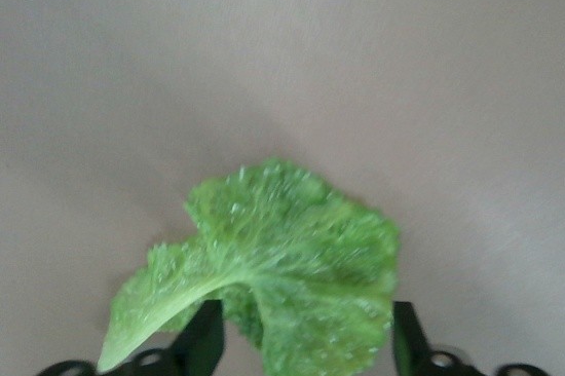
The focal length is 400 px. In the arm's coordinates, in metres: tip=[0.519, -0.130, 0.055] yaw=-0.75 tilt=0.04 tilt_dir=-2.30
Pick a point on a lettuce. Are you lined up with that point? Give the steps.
Lettuce: at (295, 257)
Where the gripper would land: (312, 289)
Error right in the image ~ -0.009 m
Error up in the image ~ 0.016 m
Image right, in the arm's axes = (cos(yaw), sin(yaw)) = (cos(-0.75), sin(-0.75)) = (0.732, -0.682)
Image up, in the arm's axes = (-sin(yaw), cos(yaw)) = (0.682, 0.732)
Move = error right * image right + error up * image up = -0.009 * (0.732, -0.682) + 0.016 * (0.682, 0.732) = (0.004, 0.018) m
Target = tip + move = (0.519, -0.130) + (0.004, 0.018) = (0.523, -0.112) m
Length of the move = sqrt(0.004**2 + 0.018**2) = 0.018 m
Lined up (within 0.02 m)? 0.018 < 0.02, so yes
